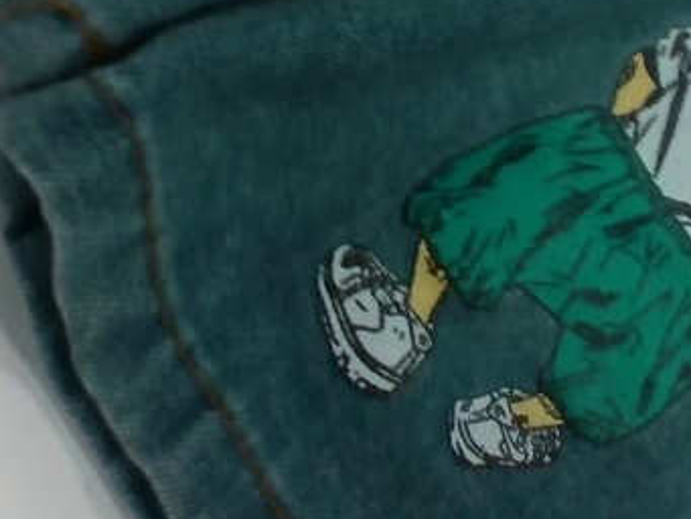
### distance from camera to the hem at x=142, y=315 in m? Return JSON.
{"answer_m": 0.187}

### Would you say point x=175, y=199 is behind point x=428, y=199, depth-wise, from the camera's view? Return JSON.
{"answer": false}

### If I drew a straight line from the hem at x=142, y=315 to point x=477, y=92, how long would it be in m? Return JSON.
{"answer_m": 0.082}

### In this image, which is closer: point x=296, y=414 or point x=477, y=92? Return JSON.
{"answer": "point x=296, y=414"}

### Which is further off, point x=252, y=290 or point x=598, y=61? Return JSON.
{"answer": "point x=598, y=61"}

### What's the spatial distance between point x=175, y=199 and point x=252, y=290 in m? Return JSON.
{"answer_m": 0.020}

